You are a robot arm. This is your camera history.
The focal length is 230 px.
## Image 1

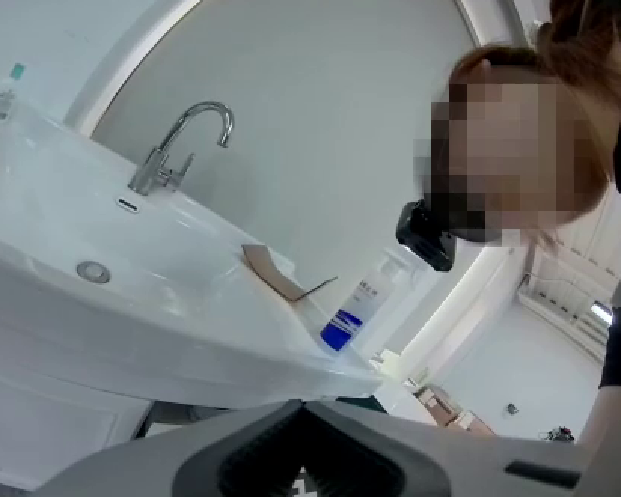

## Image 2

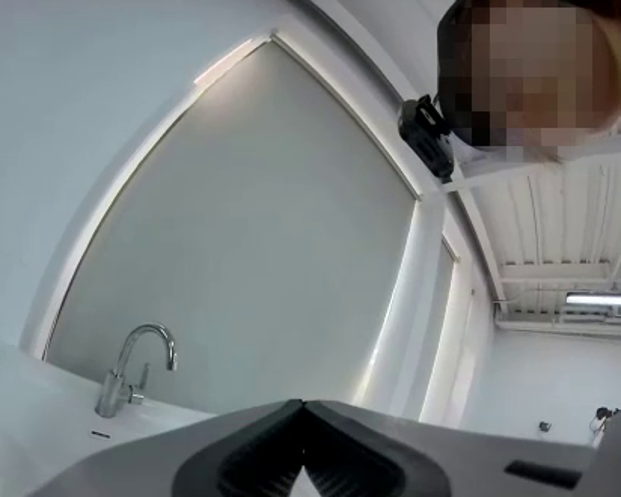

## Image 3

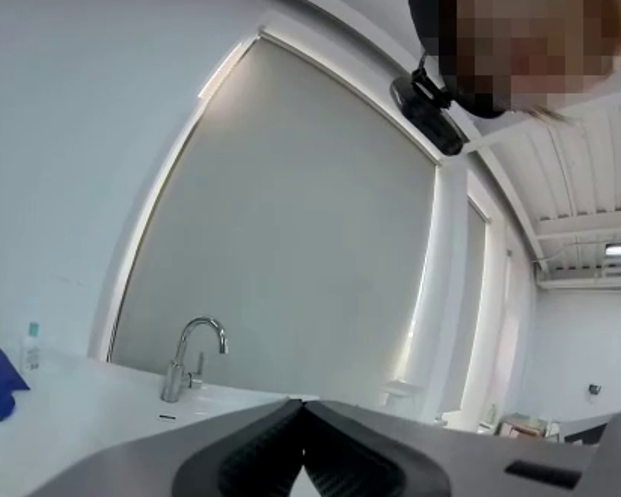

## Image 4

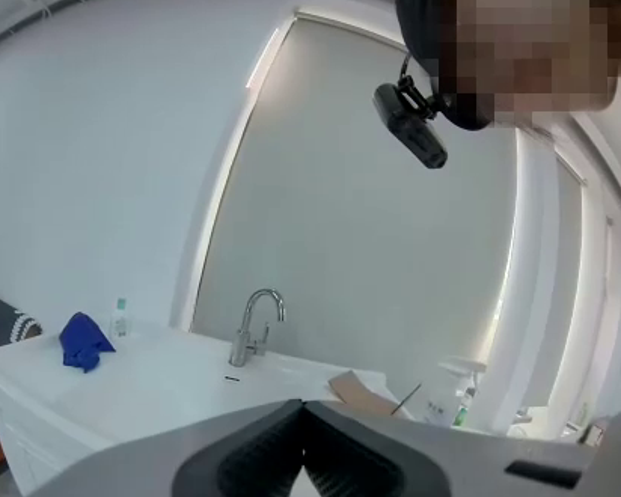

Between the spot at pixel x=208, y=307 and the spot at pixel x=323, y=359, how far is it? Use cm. 52.3 cm
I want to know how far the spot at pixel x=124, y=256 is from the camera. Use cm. 65.5 cm
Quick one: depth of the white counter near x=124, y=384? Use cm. 34.9 cm
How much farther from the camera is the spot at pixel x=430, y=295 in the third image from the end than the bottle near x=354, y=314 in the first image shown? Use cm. 115.8 cm
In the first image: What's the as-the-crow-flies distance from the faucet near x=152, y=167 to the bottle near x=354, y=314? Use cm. 52.8 cm
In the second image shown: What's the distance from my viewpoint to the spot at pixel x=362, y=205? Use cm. 139.4 cm
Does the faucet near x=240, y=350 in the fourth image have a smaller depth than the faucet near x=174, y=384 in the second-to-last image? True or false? false
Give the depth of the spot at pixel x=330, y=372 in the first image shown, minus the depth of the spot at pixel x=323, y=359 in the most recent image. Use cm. -59.2 cm
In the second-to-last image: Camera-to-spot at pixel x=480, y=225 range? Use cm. 215.2 cm
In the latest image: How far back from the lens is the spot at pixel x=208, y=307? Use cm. 83.4 cm
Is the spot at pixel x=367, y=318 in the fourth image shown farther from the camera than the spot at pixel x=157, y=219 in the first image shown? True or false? true
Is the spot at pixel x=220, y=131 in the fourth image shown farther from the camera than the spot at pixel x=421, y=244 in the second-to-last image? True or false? false
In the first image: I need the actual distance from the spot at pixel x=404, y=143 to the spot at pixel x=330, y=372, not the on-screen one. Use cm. 115.1 cm
